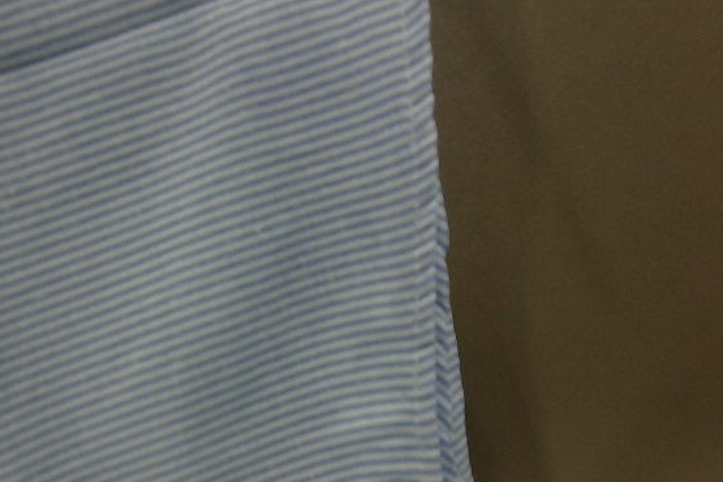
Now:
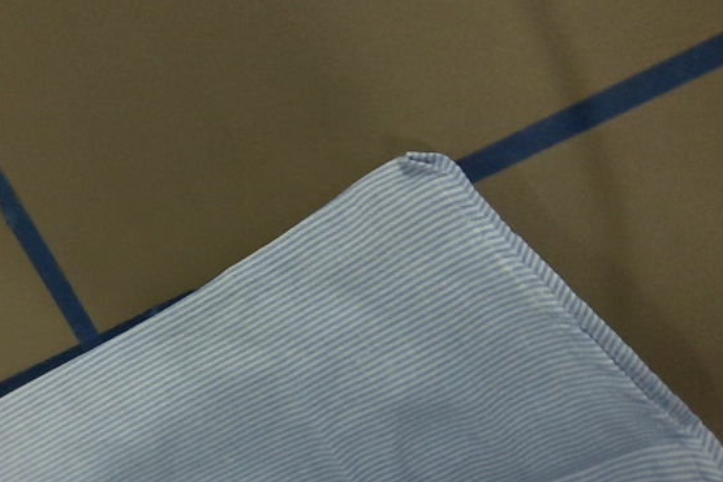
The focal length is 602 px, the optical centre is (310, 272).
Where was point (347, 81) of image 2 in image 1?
out of view
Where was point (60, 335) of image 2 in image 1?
out of view
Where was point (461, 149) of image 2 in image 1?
out of view
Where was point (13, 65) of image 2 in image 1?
out of view
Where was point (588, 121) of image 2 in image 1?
out of view
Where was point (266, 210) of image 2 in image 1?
out of view
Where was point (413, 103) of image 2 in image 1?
out of view
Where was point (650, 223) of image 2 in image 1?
out of view
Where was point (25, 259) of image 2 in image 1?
out of view
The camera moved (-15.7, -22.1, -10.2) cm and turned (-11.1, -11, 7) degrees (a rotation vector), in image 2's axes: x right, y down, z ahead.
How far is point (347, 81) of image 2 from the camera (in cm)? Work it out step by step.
In image 1: out of view, so can't triangulate
Depth ≈ 20.1 cm
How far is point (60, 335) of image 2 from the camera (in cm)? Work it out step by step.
In image 1: out of view, so can't triangulate
Depth ≈ 23.6 cm
